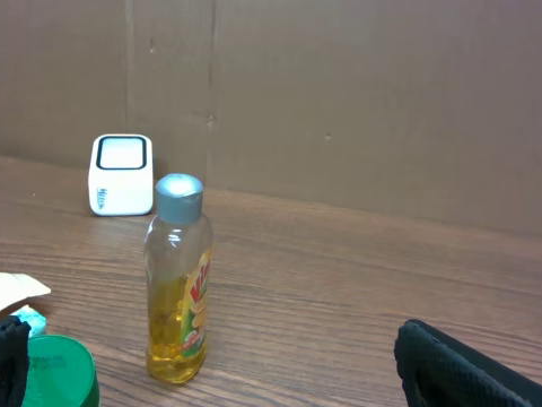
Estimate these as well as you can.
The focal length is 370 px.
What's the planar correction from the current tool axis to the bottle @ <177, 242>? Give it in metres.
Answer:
Go 0.030 m left and 0.054 m down.
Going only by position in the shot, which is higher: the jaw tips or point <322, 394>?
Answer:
In the shot, the jaw tips appear higher than point <322, 394>.
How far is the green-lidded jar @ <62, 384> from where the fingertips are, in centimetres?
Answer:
14.2 cm away.
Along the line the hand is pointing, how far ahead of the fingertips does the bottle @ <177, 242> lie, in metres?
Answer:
Roughly 0.137 m ahead of the tips.
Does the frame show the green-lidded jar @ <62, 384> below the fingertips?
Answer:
Yes.
